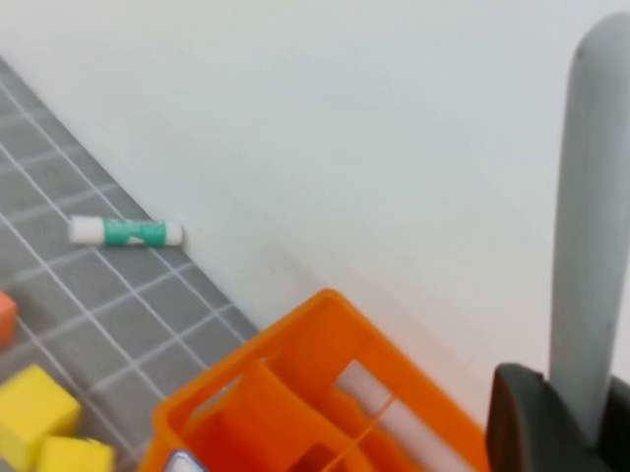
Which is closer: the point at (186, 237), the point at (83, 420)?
point at (83, 420)
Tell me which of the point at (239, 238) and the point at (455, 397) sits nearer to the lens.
point at (455, 397)
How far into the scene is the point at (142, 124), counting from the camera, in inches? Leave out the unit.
18.5
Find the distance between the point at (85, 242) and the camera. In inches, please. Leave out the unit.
17.8
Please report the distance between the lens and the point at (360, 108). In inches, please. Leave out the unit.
13.7
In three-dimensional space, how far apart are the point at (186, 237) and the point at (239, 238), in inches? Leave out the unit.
2.4
